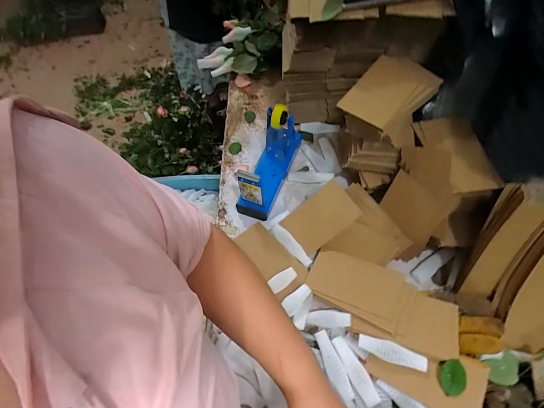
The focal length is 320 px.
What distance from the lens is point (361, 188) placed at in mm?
575

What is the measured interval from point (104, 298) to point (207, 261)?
6.38 inches

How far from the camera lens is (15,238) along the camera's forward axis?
0.488ft

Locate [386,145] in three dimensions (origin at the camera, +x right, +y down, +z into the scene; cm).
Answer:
(18.8, -9.6, 52.1)

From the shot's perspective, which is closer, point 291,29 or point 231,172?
point 291,29

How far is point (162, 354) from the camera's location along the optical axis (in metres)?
0.19

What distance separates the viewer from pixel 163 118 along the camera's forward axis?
7.939 feet

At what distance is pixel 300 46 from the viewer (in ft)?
1.88

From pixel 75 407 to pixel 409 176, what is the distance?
19.03 inches

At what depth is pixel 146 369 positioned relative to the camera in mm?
181

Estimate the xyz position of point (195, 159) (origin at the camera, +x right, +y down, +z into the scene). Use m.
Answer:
(-0.418, -0.247, 1.747)

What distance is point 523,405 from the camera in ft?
1.37

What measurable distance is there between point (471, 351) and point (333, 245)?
0.24m

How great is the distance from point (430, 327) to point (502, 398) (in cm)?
11.7

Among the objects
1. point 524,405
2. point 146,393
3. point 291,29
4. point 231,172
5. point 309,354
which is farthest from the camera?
point 231,172

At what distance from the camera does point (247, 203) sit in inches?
23.53

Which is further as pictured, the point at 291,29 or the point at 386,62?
the point at 291,29

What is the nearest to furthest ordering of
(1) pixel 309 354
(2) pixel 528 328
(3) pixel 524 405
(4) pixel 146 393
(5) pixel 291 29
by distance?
1. (4) pixel 146 393
2. (1) pixel 309 354
3. (3) pixel 524 405
4. (2) pixel 528 328
5. (5) pixel 291 29

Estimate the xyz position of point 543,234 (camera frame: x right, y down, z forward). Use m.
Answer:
(0.331, 0.038, 0.387)

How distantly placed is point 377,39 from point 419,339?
479mm

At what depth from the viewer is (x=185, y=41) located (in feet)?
6.64

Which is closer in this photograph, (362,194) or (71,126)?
(71,126)
